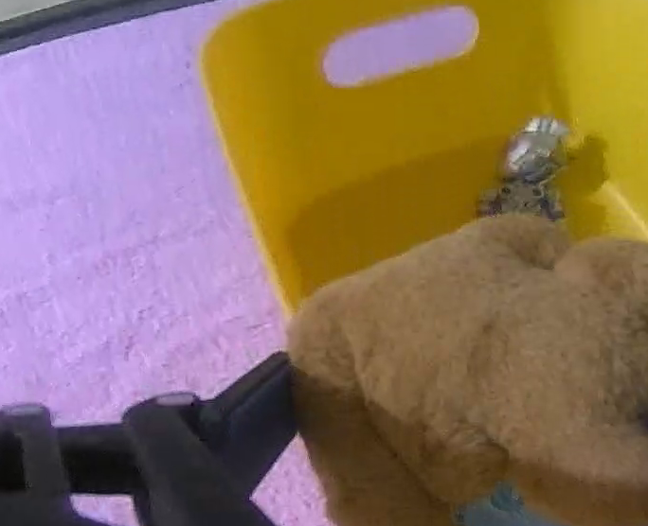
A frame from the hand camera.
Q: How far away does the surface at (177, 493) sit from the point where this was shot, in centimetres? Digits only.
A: 7.8
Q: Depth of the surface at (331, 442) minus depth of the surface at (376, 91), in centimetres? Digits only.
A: -19.8
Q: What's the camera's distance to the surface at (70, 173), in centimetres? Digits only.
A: 38.7
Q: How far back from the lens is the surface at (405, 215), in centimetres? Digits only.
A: 34.9
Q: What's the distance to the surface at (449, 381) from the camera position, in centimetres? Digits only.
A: 12.4
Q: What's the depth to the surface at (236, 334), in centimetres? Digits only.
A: 32.3
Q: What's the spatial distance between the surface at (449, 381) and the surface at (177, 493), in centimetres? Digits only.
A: 6.1
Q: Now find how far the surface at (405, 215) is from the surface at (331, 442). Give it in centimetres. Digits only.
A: 22.8
